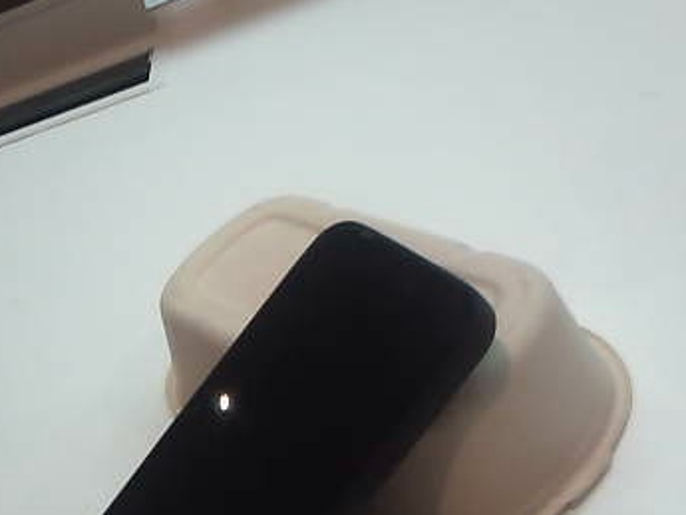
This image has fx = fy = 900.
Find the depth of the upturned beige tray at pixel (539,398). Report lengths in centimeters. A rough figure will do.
29 centimeters
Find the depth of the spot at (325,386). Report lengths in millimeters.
274 millimeters
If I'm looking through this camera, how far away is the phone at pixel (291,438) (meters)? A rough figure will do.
0.27 meters
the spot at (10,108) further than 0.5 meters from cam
yes
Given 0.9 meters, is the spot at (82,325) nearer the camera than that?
yes
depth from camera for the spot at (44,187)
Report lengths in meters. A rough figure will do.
0.58 meters
